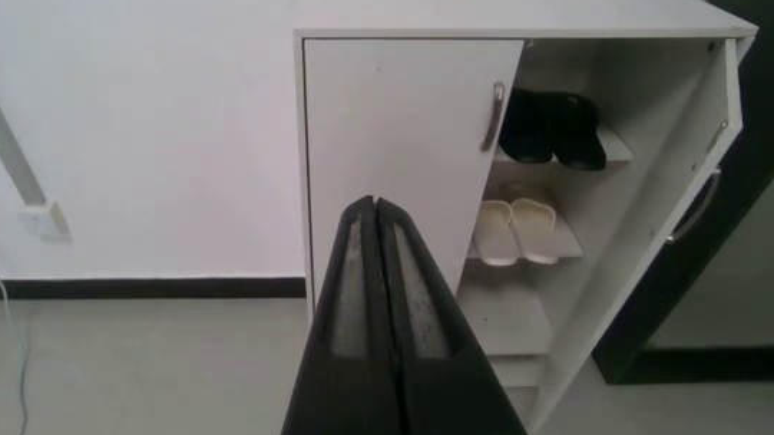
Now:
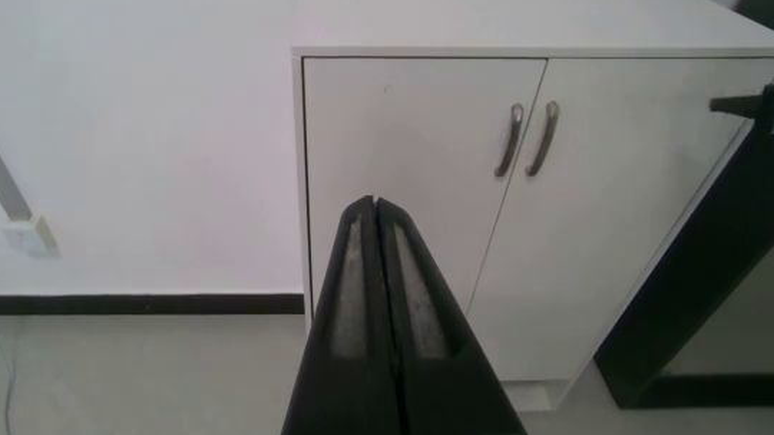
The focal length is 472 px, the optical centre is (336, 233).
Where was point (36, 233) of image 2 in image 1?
[50, 217]
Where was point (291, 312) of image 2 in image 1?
[294, 295]
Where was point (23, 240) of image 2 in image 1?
[38, 224]
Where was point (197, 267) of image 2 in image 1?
[203, 251]
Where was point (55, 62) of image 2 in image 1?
[71, 52]
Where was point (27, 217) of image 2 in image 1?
[42, 202]
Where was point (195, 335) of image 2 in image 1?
[201, 317]
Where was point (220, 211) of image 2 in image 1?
[225, 196]
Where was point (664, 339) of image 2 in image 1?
[647, 314]
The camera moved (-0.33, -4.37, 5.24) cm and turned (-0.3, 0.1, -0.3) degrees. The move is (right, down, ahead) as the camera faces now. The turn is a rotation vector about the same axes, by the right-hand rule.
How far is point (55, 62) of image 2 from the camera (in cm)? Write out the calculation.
Same point in image 1: (71, 52)
Lens distortion: small
With the camera's turn undone = (71, 52) rotated by (0.3, -0.1, 0.3) degrees = (70, 48)
Shift in x = 70 - 55 = 15 px
Pixels from centre = 70 - 336 = -266 px
Depth = (focal length × move right - pixels from centre × move ahead) / shift = (472 × (-0.33) - (-266) × 5.24) / 15 = (-155.76 - (-1393.84)) / 15 = 1238.08 / 15 = 82.5 cm
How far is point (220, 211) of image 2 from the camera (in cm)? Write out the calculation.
Same point in image 1: (225, 196)
Lens distortion: small
With the camera's turn undone = (225, 196) rotated by (0.3, -0.1, 0.3) degrees = (224, 193)
Shift in y = 193 - 211 = -18 px
Pixels from centre = 193 - 233 = -40 px
Depth = (focal length × move down - pixels from centre × move ahead) / shift = (472 × (-4.37) - (-40) × 5.24) / (-18) = (-2062.64 - (-209.6)) / (-18) = -1853.04 / (-18) = 102.9 cm
